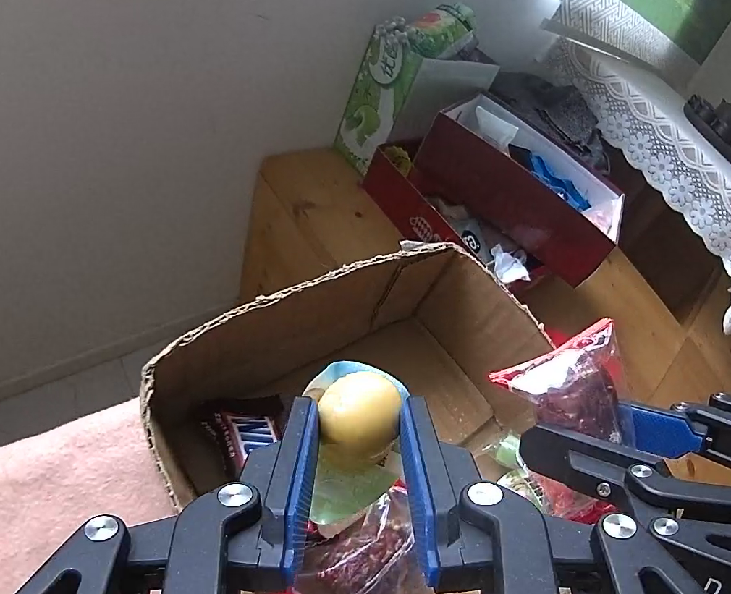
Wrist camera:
What is the distance between the camera and the pink cloth located at (6,503) (millimetres)?

Approximately 134 millimetres.

Is distance camera to the surface at (677,19) smaller than 2200 millimetres?

Yes

Depth ordering question: the surface at (478,556) in front of the surface at (263,305) relative to the camera?

Yes

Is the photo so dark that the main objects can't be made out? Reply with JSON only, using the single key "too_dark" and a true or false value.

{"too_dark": false}

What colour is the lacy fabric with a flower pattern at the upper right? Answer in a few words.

White

Is the round yellow sweet located at (357,412) more distant from the camera than 200 millimetres?

No

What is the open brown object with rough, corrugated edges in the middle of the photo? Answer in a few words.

A cardboard box

